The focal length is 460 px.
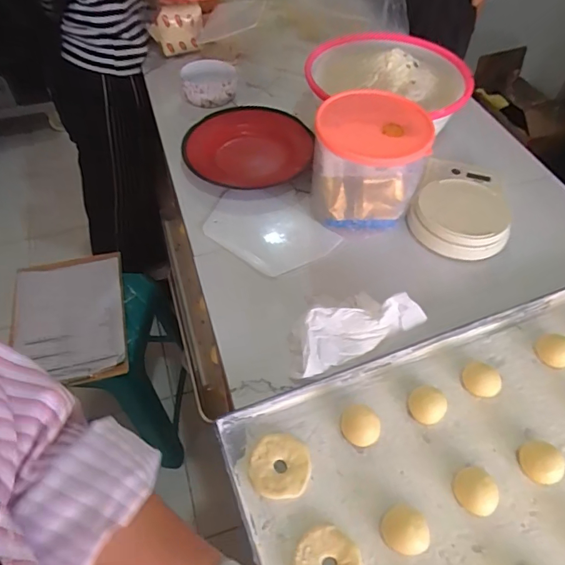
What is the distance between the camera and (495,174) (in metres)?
0.70

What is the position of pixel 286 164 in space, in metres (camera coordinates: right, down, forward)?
(0.006, -0.189, 0.730)

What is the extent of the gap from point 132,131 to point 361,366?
2.972 ft

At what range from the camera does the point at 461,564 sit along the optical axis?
1.350ft

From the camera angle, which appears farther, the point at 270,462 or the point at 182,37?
the point at 182,37

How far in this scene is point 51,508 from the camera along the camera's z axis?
0.972 feet

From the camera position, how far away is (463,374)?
0.52 m

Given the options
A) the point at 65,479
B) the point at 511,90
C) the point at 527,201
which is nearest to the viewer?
the point at 65,479

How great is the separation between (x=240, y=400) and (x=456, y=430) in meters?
0.23

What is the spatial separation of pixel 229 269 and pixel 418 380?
0.28 metres

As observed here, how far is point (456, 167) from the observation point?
719 mm

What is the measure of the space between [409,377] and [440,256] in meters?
0.19

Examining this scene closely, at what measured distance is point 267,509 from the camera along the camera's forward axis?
43.3cm

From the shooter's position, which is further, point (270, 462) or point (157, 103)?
point (157, 103)

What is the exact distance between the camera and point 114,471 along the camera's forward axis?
31.5cm

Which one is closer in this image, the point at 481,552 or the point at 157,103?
the point at 481,552

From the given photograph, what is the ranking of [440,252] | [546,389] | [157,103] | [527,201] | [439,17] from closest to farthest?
1. [546,389]
2. [440,252]
3. [527,201]
4. [439,17]
5. [157,103]

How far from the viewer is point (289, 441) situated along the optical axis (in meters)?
0.47

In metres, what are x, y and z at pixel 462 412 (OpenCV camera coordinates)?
(0.196, 0.141, 0.497)

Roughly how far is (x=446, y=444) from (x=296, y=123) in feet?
1.83

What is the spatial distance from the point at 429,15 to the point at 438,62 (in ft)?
0.69

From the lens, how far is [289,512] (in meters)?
0.43

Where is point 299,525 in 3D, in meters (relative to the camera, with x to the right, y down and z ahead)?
(0.016, 0.226, 0.427)
